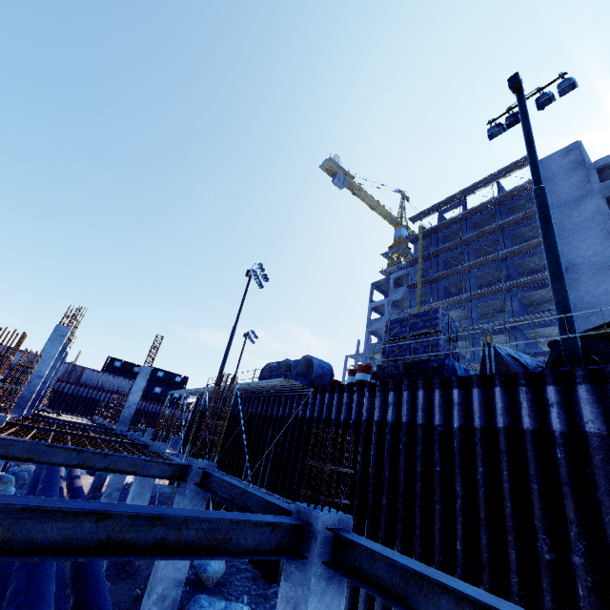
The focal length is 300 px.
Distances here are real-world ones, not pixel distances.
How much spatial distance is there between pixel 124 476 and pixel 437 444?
587 inches

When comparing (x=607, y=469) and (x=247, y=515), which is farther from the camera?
(x=607, y=469)

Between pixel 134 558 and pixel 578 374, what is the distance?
7.74 meters

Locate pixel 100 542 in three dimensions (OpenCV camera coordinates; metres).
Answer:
(-1.93, 2.24, 2.88)

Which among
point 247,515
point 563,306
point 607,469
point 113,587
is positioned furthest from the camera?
point 113,587

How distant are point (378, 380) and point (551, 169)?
37880 millimetres

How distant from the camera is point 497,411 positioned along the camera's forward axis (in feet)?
22.6

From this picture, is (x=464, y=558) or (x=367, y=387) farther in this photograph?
(x=367, y=387)

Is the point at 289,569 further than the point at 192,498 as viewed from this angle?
No

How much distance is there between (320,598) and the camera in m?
3.75

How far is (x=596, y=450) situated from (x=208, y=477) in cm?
800

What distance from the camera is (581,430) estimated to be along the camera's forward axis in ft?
18.7

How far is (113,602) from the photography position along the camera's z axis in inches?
355

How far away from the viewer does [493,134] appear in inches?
491

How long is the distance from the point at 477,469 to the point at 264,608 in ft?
24.1

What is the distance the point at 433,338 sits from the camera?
9977mm

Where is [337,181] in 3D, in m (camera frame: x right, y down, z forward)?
(6.33, -23.75, 58.69)

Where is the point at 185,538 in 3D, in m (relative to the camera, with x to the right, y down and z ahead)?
(-1.29, 2.52, 3.29)

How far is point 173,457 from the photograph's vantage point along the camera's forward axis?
672 inches

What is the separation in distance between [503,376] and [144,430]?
1419 inches

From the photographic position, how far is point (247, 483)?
13.1 m

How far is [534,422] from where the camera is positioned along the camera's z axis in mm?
6312

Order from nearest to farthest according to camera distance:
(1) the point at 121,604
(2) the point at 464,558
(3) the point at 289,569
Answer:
1. (3) the point at 289,569
2. (2) the point at 464,558
3. (1) the point at 121,604
